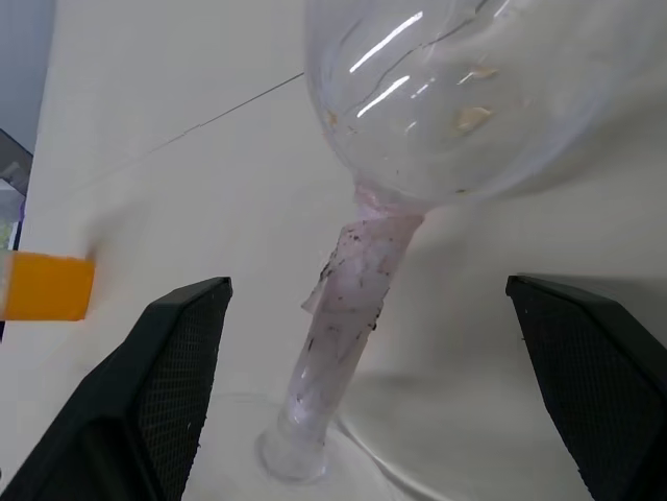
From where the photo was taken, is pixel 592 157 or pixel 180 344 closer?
pixel 180 344

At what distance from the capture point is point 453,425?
0.374 feet

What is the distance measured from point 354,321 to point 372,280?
0.041 ft

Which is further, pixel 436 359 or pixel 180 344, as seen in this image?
pixel 436 359

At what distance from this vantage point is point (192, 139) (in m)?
0.26

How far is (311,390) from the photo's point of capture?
4.63 inches

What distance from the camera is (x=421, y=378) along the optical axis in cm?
12.0

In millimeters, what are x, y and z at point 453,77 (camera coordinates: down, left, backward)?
(-50, -36, -118)

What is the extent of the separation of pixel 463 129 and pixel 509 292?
0.160 feet

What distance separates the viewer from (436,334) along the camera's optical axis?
0.12m

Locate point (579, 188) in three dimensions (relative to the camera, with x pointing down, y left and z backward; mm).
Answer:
(-16, -64, -103)

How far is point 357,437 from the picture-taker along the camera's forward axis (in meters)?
0.13

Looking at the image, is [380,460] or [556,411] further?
[380,460]

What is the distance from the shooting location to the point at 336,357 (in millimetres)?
113

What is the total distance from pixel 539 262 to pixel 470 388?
0.04 meters

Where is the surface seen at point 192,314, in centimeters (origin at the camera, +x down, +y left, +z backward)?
(1.2, 2.5, -7.7)

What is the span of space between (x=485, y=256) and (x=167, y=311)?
8.1cm

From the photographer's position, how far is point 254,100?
220 millimetres

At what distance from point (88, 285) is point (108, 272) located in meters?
0.04

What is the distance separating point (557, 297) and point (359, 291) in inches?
1.78

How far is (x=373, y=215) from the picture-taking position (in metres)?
0.12
